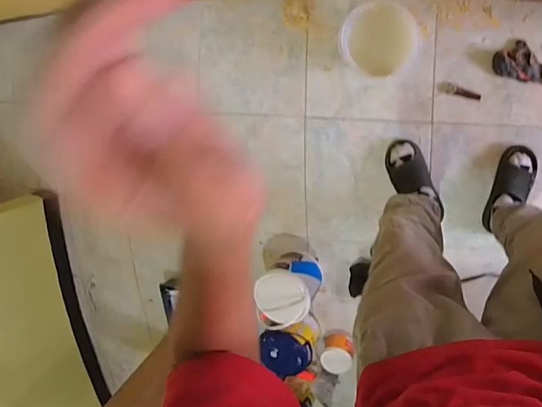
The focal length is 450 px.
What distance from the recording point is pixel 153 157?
5.549 feet

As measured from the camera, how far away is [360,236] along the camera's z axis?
146.1cm

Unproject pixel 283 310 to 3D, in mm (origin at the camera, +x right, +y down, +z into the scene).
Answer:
(22, 337, 1402)

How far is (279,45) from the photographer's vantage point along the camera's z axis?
1374 millimetres

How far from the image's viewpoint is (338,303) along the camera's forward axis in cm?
157.3

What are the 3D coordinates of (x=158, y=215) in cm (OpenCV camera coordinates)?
(-45.8, 6.3, 175.8)

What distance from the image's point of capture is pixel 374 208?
55.06 inches

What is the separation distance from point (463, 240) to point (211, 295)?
4.074 feet

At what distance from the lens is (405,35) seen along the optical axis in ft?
3.515

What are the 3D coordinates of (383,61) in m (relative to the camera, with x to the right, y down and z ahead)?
(0.292, -0.378, 1.112)

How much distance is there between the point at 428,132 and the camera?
1.269 m

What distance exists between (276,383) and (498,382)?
0.293 m

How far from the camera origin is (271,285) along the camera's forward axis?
1.415m

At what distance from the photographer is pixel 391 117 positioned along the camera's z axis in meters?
1.297
